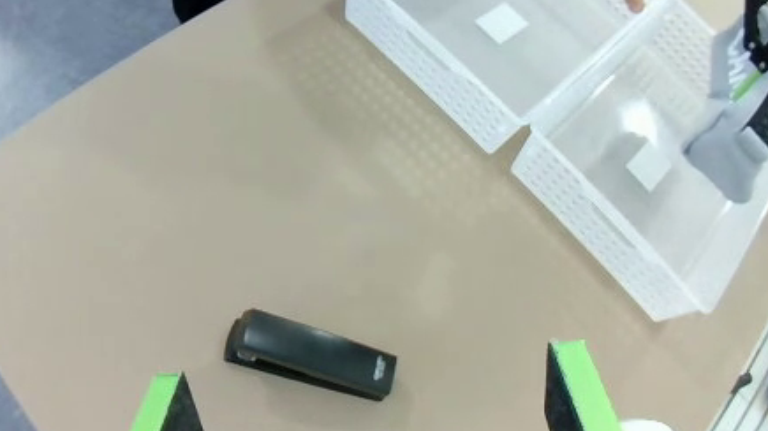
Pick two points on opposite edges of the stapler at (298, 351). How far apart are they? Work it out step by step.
True size ≈ 11.6 cm
Opposite edges: (230, 332), (393, 378)
Apparent size = √((393 - 230)² + (378 - 332)²) = 169 px
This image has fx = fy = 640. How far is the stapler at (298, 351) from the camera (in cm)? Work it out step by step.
Depth = focal length × true size / apparent size = 640 × 11.6 / 169 = 43.9 cm
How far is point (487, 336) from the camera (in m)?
0.49
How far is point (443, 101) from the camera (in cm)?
56.0
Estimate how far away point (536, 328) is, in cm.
49.6
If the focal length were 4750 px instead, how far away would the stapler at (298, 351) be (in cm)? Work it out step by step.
Depth = focal length × true size / apparent size = 4750 × 11.6 / 169 = 326.0 cm
